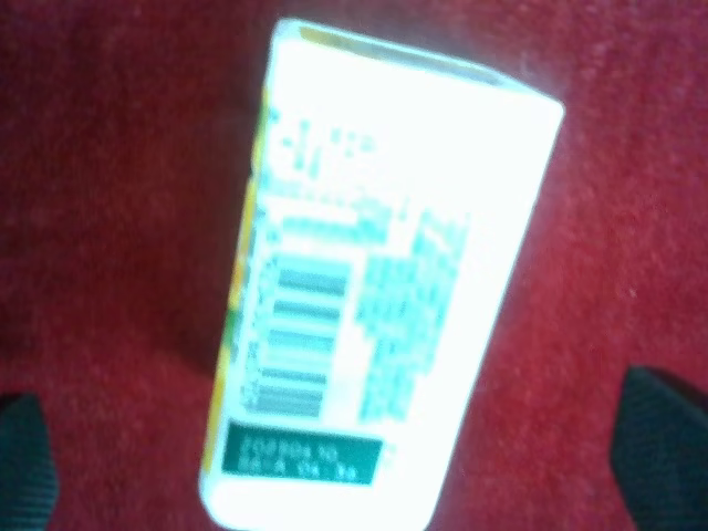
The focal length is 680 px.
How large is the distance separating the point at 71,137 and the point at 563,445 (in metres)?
0.130

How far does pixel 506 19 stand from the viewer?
129 millimetres

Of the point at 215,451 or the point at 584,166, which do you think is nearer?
the point at 215,451

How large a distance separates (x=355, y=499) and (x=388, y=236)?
0.047m

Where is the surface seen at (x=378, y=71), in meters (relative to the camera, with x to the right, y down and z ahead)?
(0.002, -0.027, 0.088)

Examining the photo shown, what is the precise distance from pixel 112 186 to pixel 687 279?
12.5cm

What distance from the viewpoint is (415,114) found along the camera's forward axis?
0.298 ft

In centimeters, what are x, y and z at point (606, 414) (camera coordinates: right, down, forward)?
(6.0, 3.3, 16.6)

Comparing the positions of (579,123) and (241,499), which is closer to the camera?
(241,499)

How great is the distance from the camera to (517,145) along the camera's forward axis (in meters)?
0.095

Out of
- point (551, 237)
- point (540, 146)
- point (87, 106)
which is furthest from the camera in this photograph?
point (551, 237)

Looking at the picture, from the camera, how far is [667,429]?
3.99 inches

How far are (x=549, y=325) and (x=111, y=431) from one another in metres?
0.101

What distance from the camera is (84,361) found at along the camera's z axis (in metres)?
0.145

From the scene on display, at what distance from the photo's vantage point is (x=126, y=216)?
0.135 metres

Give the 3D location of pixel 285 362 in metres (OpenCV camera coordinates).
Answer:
(-0.011, 0.013, 0.103)

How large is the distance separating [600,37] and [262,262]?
0.274 feet

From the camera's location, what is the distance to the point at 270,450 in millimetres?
109

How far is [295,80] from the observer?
87 millimetres

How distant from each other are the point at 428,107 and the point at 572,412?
3.99 inches

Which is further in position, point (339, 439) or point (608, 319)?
point (608, 319)

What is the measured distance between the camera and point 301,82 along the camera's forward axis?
87 mm

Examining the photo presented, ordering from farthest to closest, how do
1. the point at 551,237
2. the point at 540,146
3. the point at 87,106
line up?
the point at 551,237 > the point at 87,106 > the point at 540,146
